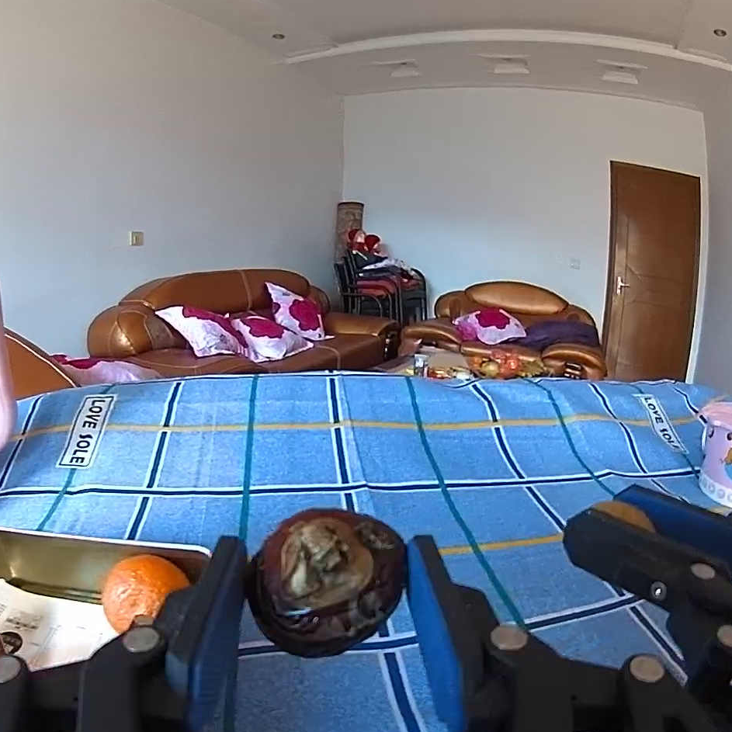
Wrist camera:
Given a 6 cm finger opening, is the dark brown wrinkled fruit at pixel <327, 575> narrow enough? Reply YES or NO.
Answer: YES.
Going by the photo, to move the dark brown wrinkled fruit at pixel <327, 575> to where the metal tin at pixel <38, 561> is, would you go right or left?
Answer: Left.
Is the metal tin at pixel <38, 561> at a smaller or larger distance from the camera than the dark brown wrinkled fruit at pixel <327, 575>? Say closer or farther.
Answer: Farther.
